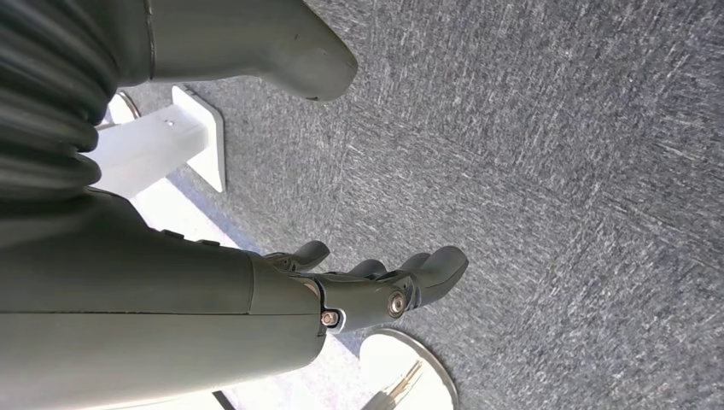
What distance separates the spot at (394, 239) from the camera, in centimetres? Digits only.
93.7
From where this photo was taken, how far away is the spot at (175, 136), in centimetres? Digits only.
119.6
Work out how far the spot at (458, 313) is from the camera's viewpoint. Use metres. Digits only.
0.896
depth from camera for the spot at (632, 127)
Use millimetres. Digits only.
532
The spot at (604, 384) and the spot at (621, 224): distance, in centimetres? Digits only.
35.3
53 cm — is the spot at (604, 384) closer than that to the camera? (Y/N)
N.
